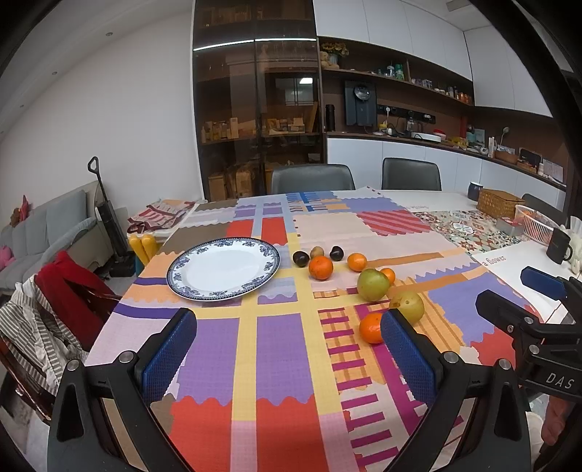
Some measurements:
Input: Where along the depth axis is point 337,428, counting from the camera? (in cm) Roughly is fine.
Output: 16 centimeters from the camera.
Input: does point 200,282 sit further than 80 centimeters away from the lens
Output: No
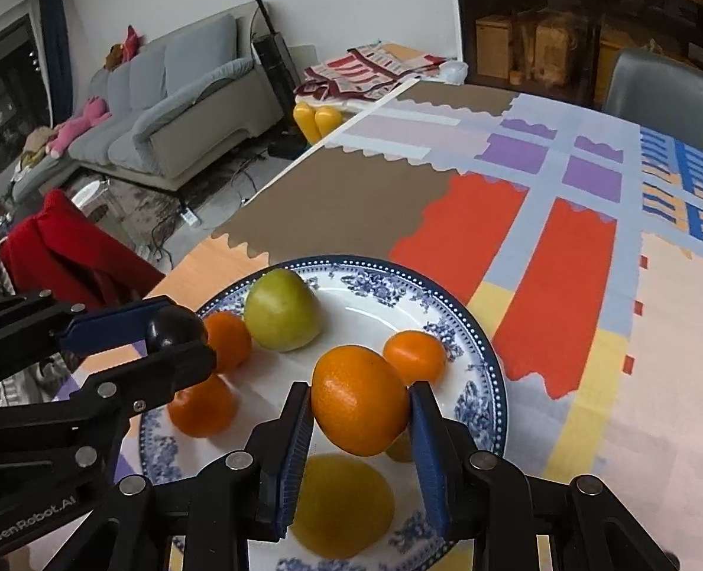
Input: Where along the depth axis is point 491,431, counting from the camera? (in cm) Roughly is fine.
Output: 16 centimeters from the camera.
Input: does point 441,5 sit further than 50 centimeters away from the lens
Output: Yes
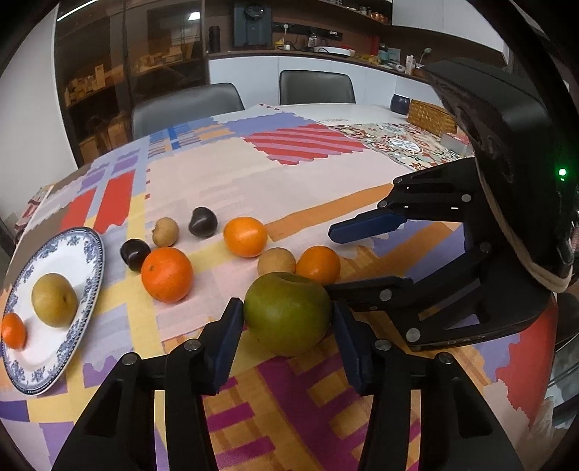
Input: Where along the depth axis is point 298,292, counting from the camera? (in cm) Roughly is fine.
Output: 11 centimeters from the camera.
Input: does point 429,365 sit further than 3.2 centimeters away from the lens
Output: Yes
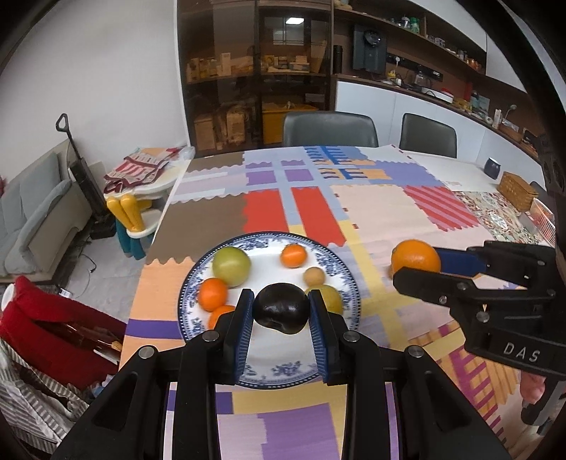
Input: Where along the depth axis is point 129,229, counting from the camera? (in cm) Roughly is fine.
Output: 106 centimeters from the camera.
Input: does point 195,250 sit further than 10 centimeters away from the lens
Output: Yes
